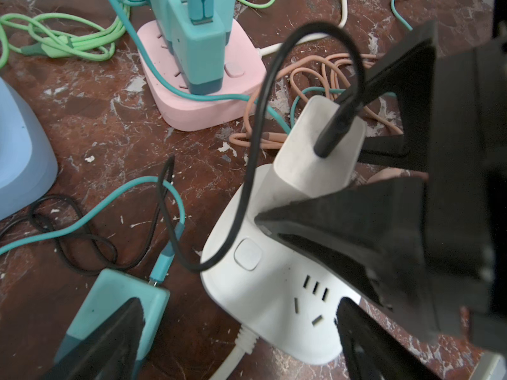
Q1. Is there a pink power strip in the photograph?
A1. Yes, a pink power strip is visible near the top of the photograph.

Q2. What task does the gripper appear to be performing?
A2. The gripper appears to be plugging a white charger into a white power strip or unplugging it.

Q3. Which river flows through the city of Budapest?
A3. The Danube

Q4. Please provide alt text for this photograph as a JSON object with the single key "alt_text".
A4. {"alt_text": "A black gripper holds a white charger at a white power strip on a worn reddish-brown surface, surrounded by colourful cables."}

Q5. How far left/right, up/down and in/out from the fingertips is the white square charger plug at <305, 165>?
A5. Travel 2.9 centimetres right, 5.5 centimetres up and 2.4 centimetres forward.

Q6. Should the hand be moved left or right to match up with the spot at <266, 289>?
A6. Confirmed: right.

